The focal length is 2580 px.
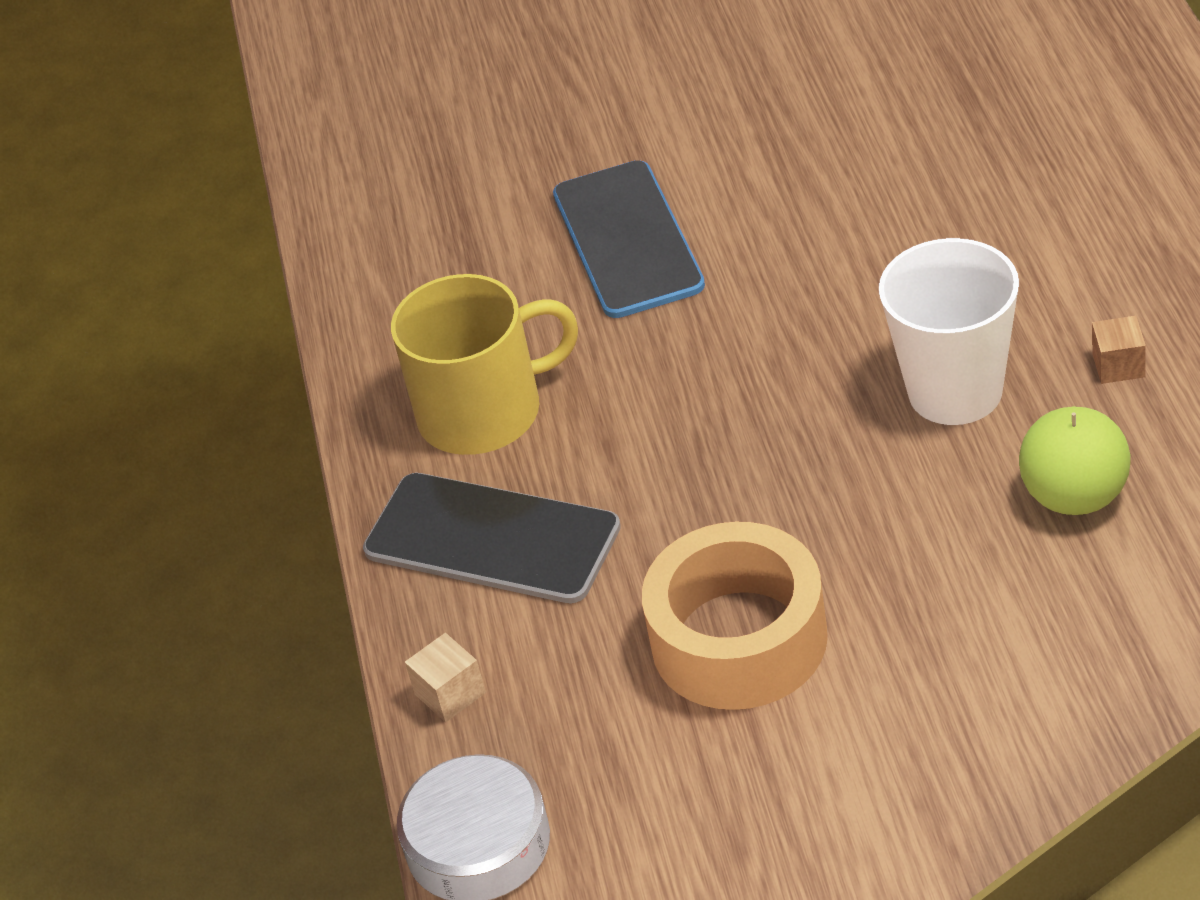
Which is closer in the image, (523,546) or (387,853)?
(523,546)

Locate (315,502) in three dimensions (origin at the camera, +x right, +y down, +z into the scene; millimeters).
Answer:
(-333, 61, 3020)

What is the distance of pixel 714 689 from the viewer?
153.3 cm

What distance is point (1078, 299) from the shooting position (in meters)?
1.745

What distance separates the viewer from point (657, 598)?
1550 mm

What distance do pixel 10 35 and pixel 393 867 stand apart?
1666 mm

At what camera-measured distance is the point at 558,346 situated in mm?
1741

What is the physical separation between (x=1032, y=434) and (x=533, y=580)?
0.324 m

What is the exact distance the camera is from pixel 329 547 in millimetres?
2967

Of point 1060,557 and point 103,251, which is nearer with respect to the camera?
point 1060,557

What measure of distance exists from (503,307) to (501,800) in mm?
385

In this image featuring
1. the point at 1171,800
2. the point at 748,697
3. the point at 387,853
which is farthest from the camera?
the point at 387,853

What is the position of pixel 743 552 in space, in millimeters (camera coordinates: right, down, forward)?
(88, 63, 1579)

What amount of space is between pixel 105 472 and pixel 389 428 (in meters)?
1.427

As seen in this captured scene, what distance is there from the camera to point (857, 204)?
184.4cm

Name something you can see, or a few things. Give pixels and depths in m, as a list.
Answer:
- cube (445, 677): 1.552 m
- block (1118, 349): 1.666 m

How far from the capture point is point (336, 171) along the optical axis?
195.6 cm

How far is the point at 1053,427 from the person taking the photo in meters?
1.582
